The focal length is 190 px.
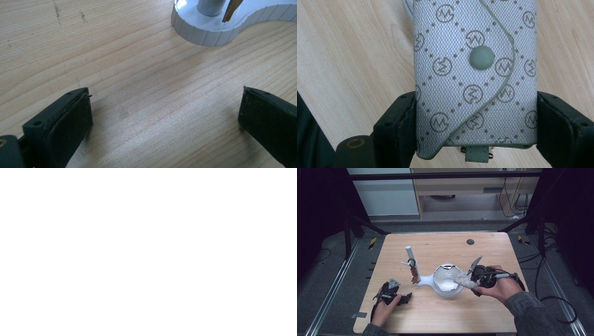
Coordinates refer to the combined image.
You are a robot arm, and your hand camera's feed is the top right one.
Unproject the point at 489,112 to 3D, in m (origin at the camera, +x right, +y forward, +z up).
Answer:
(0.020, 0.082, -0.013)

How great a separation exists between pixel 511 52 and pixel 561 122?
0.035 meters

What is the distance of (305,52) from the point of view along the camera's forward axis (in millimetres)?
236

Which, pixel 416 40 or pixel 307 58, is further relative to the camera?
pixel 307 58

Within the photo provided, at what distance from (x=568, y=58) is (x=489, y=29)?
0.245 m

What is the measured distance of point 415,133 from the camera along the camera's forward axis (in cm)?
8.8

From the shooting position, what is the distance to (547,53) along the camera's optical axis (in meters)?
0.264

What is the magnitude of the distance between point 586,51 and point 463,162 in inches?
9.45

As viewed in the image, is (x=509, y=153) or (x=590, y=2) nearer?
(x=509, y=153)

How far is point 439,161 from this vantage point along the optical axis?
24.2cm

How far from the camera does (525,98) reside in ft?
0.271

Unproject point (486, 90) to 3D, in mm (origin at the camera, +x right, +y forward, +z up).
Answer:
(18, 81, -3)

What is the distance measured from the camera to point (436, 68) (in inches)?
3.30

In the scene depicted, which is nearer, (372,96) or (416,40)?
(416,40)

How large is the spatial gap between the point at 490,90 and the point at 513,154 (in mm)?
207

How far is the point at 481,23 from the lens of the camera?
82mm

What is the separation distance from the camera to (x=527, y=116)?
0.271 feet
